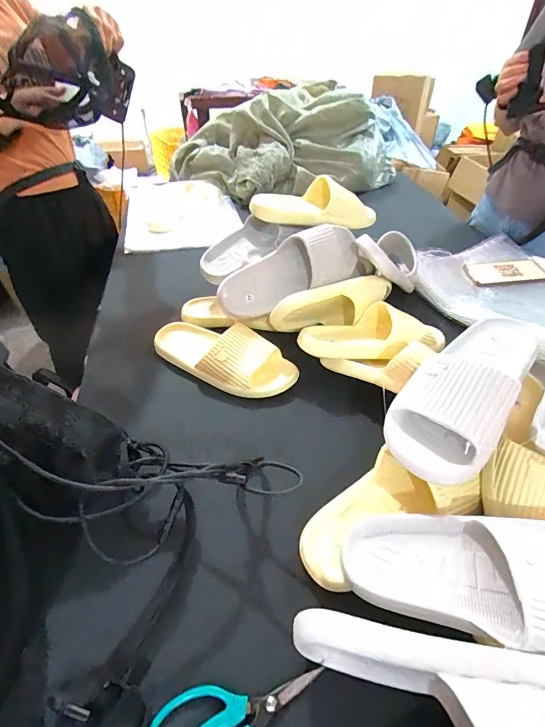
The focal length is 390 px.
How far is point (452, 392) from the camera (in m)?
0.415
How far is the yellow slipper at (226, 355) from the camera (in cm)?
65.0
